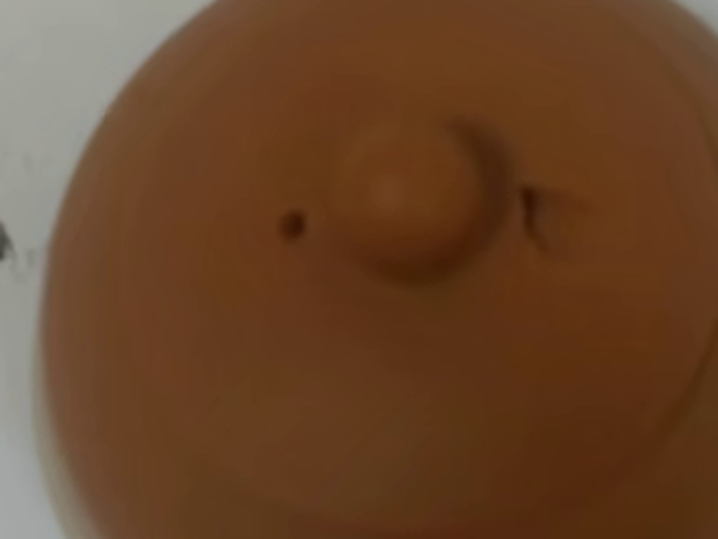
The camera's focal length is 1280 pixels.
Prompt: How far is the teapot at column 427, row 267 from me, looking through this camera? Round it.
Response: Depth: 12 centimetres.

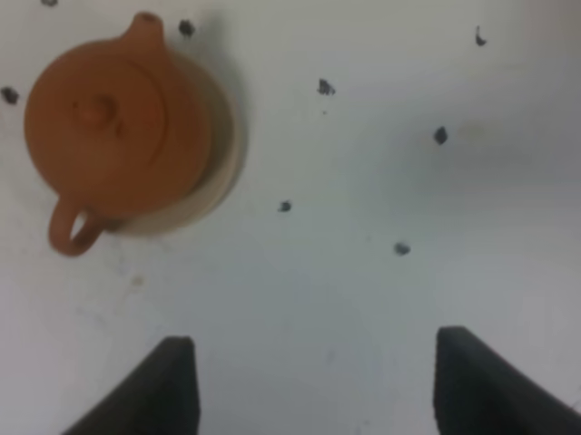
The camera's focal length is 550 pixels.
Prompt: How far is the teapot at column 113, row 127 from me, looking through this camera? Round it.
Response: Depth: 24 centimetres.

